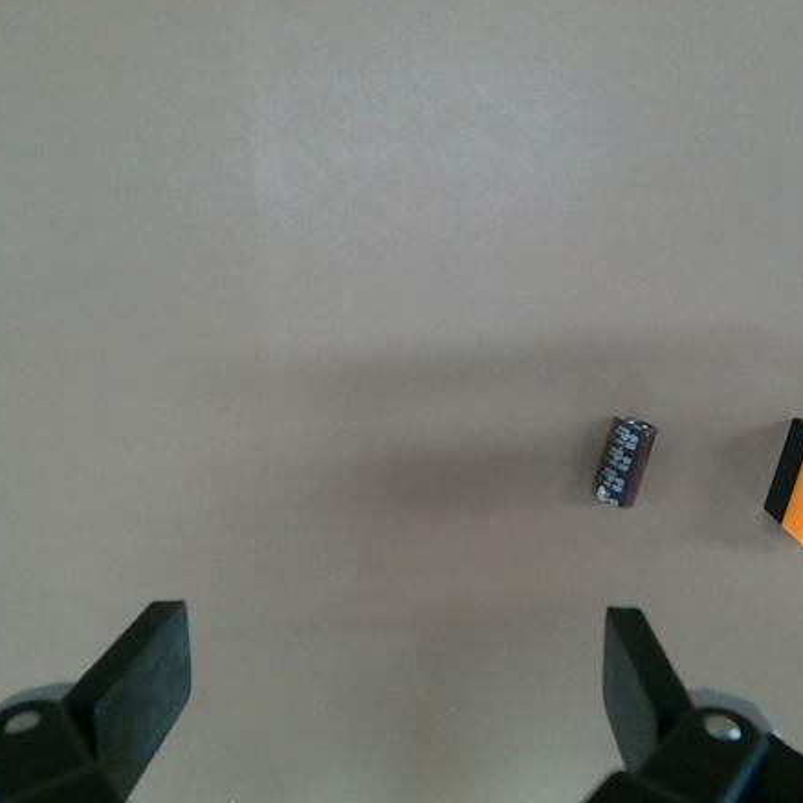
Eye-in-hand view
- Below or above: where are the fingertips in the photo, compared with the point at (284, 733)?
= above
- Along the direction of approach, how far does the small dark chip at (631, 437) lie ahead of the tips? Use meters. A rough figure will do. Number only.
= 0.34
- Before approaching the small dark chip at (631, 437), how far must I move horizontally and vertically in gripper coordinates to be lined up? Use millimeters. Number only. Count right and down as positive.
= (143, 30)
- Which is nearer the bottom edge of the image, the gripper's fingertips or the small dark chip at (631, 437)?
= the gripper's fingertips
